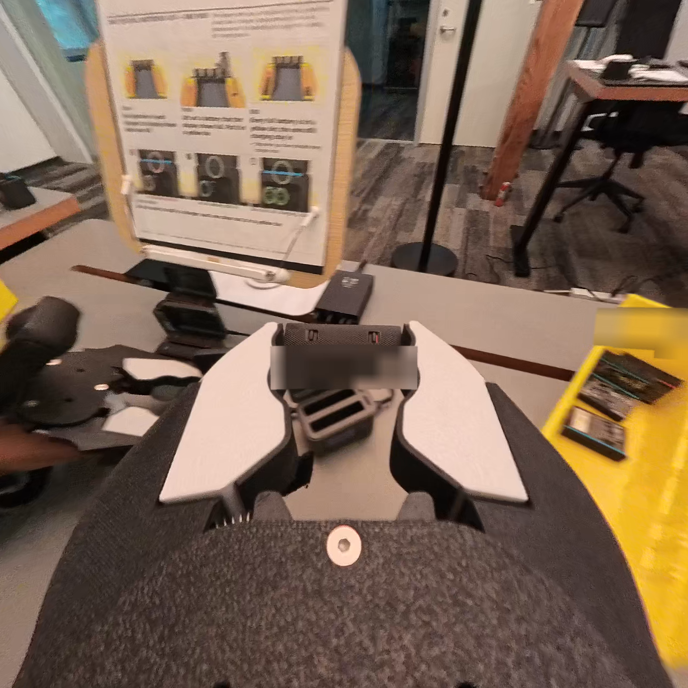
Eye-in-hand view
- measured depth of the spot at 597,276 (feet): 5
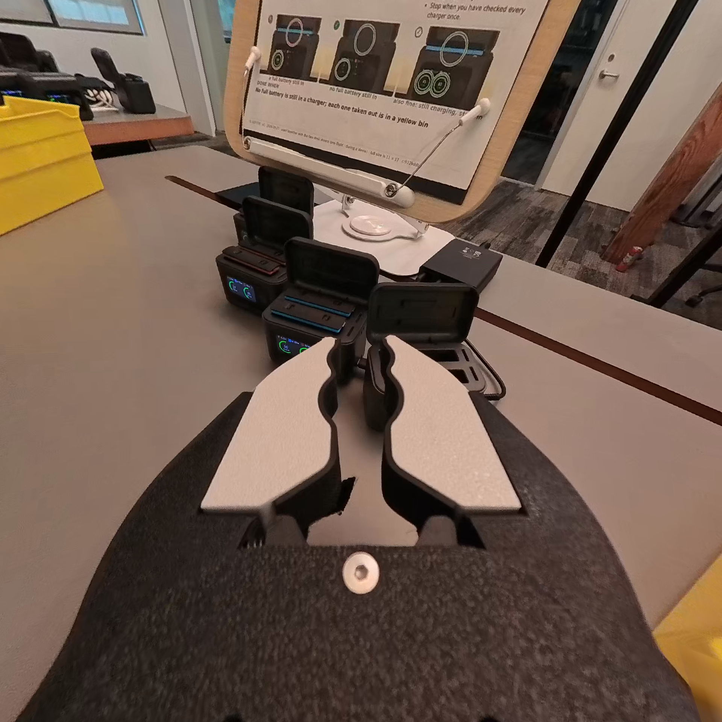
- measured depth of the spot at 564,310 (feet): 1
